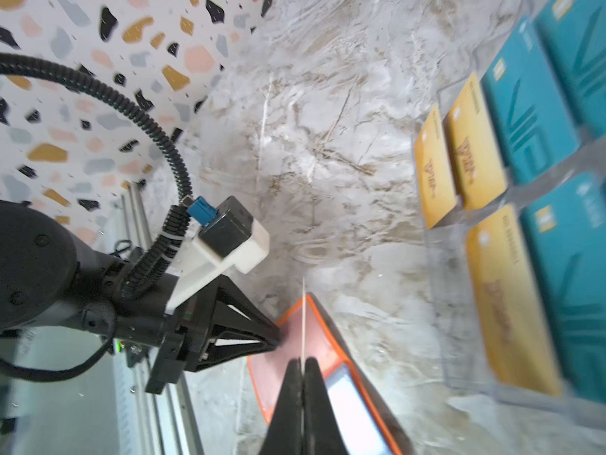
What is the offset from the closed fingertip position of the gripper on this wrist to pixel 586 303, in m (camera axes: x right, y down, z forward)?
(0.122, -0.019, 0.014)

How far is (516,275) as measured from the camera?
0.132m

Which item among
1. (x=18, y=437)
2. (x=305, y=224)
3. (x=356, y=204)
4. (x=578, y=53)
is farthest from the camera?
(x=18, y=437)

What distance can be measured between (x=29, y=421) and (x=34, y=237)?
70.0 cm

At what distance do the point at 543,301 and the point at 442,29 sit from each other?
11.05 inches

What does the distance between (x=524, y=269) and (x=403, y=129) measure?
0.180 meters

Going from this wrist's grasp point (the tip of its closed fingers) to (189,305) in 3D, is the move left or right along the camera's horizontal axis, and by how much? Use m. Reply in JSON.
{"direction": "left", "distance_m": 0.089}

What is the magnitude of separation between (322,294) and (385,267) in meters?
0.068

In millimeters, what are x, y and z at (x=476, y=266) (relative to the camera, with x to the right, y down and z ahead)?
(109, 23, 160)

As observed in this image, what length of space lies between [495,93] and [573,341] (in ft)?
0.450

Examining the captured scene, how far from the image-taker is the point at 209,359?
0.753 feet

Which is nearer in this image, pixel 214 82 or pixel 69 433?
pixel 69 433

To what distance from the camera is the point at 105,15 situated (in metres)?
0.453

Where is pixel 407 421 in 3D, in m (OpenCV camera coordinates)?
(0.078, 0.136, 0.191)

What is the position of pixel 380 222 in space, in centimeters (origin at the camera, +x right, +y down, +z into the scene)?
(7.6, -0.4, 24.8)

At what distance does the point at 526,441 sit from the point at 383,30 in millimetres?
396

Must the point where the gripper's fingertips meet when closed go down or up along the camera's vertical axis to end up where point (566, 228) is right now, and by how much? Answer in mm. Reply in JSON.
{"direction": "up", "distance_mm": 49}

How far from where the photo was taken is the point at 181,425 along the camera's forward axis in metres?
0.310

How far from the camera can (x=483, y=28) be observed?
250 mm

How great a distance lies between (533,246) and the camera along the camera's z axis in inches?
5.10

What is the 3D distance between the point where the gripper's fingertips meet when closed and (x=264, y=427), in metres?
0.209

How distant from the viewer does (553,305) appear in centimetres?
12.2

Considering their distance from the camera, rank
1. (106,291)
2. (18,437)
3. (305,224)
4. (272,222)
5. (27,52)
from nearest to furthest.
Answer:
(106,291) < (305,224) < (272,222) < (27,52) < (18,437)

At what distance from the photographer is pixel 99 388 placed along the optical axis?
0.425m

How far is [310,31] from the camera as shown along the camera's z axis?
1.337 ft

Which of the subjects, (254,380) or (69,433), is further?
(69,433)

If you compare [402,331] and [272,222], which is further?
[272,222]
